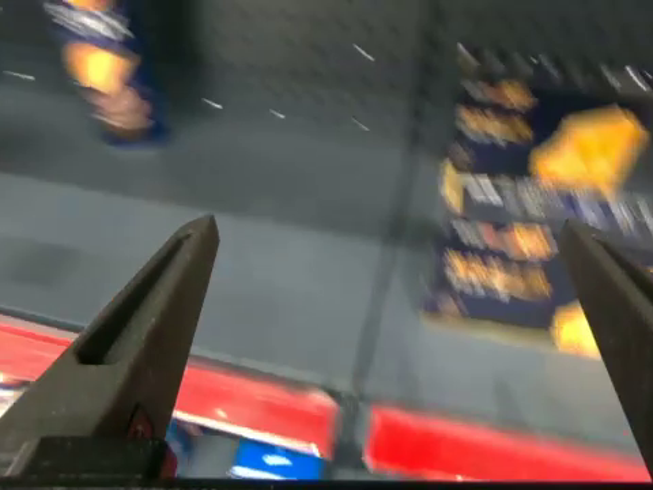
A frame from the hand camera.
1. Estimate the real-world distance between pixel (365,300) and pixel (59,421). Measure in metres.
Approx. 0.269 m
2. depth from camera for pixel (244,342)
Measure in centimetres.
Approx. 30.7 cm
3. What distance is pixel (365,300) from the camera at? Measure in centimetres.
Approx. 32.8 cm
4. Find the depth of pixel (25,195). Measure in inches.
Approx. 15.7 in
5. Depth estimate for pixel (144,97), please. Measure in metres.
Approx. 0.435 m
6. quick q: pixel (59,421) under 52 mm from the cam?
No
